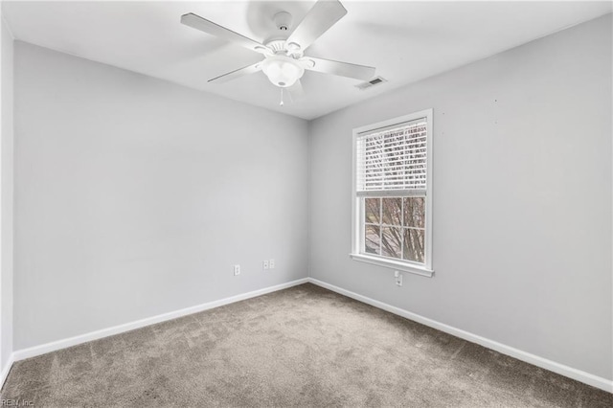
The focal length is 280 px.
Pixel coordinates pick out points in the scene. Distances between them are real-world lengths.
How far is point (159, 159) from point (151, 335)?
1.69 metres

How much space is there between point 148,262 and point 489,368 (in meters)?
3.09

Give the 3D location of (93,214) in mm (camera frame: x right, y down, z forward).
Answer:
(-1886, 89, 2500)

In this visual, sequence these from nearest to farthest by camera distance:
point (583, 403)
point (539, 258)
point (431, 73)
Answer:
point (583, 403) → point (539, 258) → point (431, 73)

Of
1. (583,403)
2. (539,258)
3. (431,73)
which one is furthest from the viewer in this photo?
(431,73)

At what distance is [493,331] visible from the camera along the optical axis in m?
2.37

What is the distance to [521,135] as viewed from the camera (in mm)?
2227

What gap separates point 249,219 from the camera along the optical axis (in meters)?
3.60

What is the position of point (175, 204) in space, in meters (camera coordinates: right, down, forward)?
(-1.38, 0.01, 2.97)

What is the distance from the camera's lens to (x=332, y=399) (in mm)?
1784

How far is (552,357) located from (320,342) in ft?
5.71

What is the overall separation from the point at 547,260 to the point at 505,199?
53 cm

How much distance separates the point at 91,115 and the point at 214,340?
2.27 m

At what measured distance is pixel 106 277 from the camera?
8.44 ft

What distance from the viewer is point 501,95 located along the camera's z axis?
2.33 metres

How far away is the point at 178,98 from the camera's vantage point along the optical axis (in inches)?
118

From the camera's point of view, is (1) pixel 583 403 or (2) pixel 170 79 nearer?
(1) pixel 583 403

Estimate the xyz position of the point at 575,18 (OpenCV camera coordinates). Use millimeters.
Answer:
(1816, -1253, 1909)

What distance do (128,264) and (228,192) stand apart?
1.26m

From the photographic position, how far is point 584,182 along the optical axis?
1.95 metres

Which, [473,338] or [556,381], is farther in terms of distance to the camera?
[473,338]

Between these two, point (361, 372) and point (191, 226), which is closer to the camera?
point (361, 372)

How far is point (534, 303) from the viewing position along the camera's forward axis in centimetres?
217
